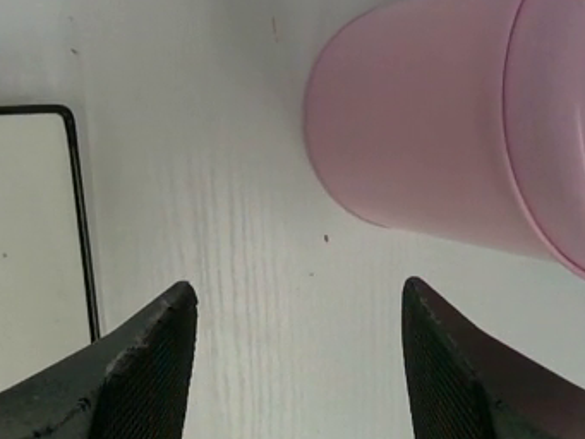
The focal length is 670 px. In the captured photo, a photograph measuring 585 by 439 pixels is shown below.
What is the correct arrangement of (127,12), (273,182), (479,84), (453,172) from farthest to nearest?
(273,182) → (127,12) → (453,172) → (479,84)

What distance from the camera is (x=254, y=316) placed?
30.3 cm

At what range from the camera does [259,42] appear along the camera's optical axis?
292mm

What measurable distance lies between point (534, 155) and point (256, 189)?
0.496ft

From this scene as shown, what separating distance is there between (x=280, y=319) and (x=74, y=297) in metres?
0.093

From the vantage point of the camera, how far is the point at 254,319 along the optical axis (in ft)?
0.994

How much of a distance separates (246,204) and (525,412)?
0.745 ft

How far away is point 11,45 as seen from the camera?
25.6 centimetres

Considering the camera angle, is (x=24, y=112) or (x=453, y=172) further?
(x=24, y=112)

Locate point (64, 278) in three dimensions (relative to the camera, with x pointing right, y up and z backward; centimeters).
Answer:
(-8.8, -2.3, -26.0)

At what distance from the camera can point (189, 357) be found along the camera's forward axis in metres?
0.140

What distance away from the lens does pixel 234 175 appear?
0.962 feet

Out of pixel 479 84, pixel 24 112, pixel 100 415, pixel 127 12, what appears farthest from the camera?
pixel 127 12

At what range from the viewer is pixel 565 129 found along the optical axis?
160 millimetres

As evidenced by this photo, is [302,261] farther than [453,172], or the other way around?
[302,261]

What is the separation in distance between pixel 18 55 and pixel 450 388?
0.222 meters

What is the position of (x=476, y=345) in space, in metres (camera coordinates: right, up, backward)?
(0.028, -0.019, -0.102)

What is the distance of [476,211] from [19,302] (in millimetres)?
171

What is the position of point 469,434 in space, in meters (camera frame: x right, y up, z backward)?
(0.023, -0.028, -0.087)

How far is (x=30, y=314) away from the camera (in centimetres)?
25.8

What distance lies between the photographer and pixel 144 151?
0.278m

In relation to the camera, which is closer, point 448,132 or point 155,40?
point 448,132

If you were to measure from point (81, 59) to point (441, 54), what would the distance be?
144 millimetres
